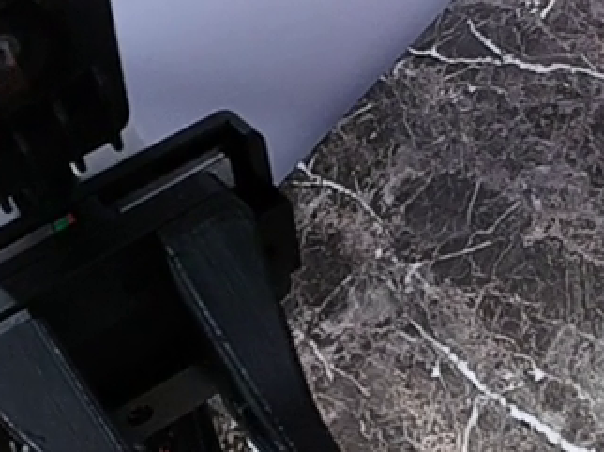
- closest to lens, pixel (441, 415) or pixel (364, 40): pixel (441, 415)
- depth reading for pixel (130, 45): 58 cm
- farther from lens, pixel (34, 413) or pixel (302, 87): pixel (302, 87)
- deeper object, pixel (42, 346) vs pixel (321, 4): pixel (321, 4)
